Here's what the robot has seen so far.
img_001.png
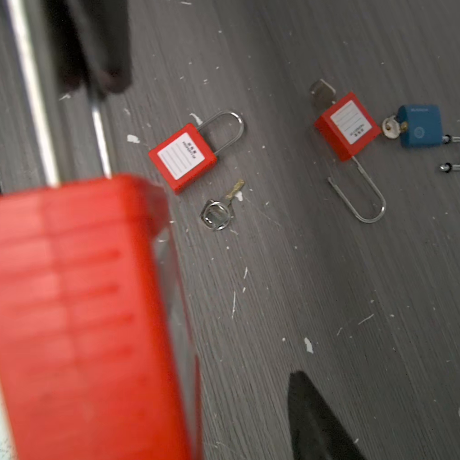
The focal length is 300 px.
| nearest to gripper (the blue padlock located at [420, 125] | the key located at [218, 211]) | The key. |
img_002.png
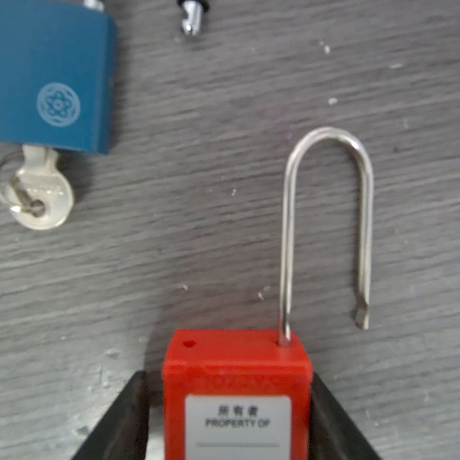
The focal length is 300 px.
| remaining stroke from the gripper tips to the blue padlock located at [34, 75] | 2.2 centimetres. |
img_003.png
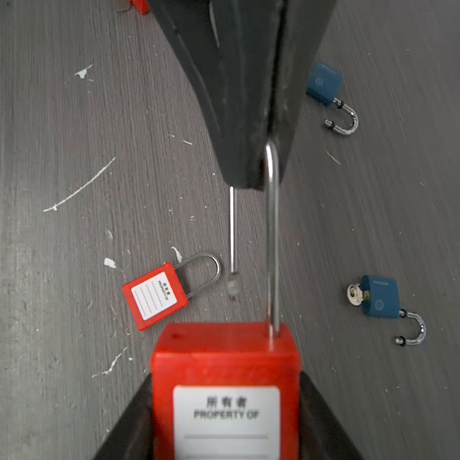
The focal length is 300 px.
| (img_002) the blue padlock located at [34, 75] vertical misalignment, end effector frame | 8.2 centimetres up. |
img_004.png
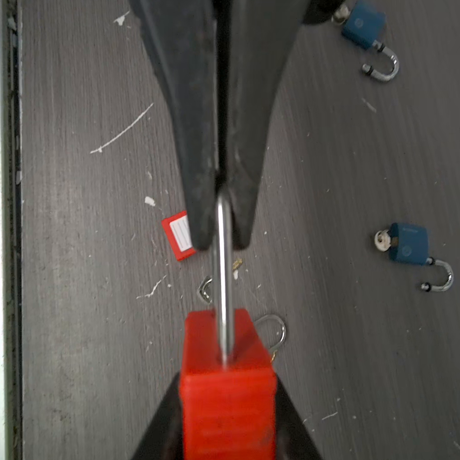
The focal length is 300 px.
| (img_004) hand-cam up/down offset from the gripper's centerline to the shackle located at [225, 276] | 4.3 centimetres up. |
